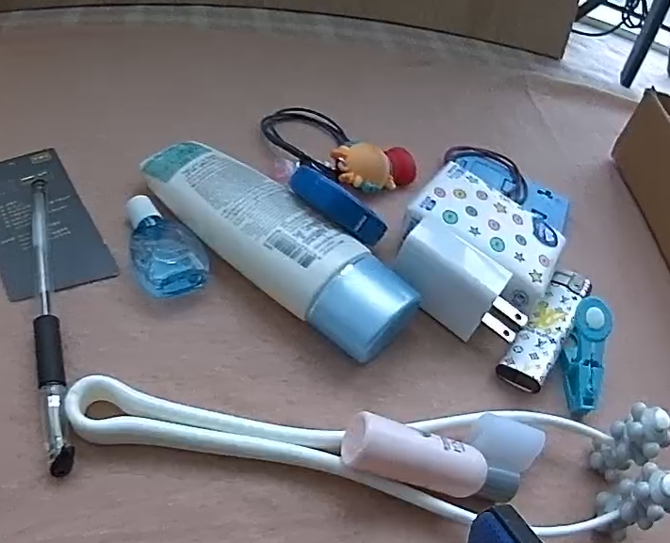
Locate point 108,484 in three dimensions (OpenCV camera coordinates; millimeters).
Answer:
(-77, 74, 180)

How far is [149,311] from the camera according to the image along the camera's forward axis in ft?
0.752

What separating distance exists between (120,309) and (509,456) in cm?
16.7

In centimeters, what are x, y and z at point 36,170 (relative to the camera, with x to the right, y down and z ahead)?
(-15.0, -5.5, 26.6)

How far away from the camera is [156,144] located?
29.6 cm

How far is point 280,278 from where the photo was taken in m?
0.229

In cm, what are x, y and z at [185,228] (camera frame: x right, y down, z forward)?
(-6.5, -2.0, 24.8)

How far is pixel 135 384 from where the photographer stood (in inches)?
8.16

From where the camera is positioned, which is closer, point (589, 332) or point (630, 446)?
point (630, 446)

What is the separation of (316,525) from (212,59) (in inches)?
11.69

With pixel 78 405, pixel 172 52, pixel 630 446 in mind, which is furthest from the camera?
pixel 172 52

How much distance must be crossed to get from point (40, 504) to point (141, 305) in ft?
0.304

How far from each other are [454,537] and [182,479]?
104 mm

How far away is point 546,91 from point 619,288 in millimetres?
197

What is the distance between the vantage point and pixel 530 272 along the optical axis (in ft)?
0.841

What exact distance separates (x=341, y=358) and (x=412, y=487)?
2.47 inches

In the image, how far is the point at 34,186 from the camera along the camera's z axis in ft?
0.826

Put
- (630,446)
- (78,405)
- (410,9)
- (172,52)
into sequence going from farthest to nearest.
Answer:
1. (410,9)
2. (172,52)
3. (630,446)
4. (78,405)

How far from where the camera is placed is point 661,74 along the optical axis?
581 millimetres

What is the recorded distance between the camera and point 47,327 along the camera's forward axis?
0.203 meters

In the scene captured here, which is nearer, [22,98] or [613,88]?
[22,98]

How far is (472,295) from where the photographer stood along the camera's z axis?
0.237 meters

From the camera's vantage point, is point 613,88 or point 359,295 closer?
point 359,295
